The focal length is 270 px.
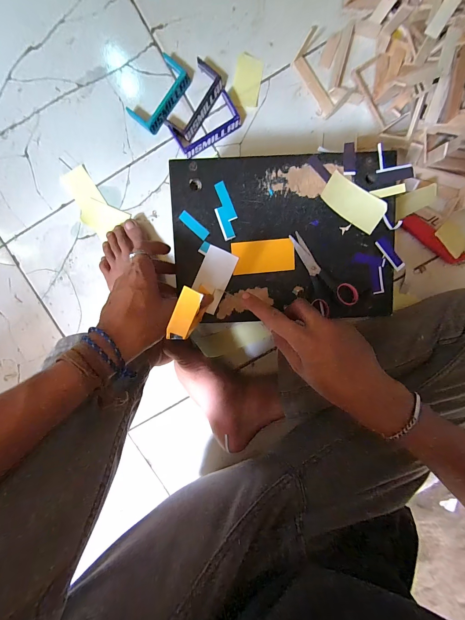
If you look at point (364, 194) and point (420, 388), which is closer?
point (364, 194)

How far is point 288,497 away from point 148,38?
27.80 inches

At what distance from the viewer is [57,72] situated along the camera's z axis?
430 millimetres

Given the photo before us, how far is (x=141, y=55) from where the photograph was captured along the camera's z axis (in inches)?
16.75

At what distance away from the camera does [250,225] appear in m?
0.33

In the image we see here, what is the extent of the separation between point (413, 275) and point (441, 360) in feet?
0.54

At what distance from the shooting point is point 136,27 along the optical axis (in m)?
0.42

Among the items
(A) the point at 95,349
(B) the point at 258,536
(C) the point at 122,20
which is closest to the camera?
(A) the point at 95,349

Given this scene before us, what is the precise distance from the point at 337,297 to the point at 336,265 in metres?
0.04

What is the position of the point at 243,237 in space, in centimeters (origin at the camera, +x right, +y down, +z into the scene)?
(1.3, -9.1, 33.2)

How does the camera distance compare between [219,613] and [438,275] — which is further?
[438,275]

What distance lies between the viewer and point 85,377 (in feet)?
0.71

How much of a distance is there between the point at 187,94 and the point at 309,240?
0.33 m

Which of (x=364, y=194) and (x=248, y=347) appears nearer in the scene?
(x=364, y=194)

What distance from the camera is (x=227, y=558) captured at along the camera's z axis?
0.897 feet

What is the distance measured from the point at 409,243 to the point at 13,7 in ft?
2.40

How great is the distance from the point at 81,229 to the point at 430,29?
573 millimetres

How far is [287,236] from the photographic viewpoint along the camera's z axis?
0.33 meters

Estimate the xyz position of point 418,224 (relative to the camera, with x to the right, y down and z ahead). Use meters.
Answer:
(0.315, -0.144, 0.450)

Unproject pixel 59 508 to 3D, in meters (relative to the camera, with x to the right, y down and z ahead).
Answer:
(-0.134, 0.154, 0.207)

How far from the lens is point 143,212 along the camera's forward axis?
45.6cm

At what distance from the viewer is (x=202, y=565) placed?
26.7cm

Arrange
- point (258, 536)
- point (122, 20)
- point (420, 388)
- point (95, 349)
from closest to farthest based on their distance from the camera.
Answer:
1. point (95, 349)
2. point (258, 536)
3. point (420, 388)
4. point (122, 20)
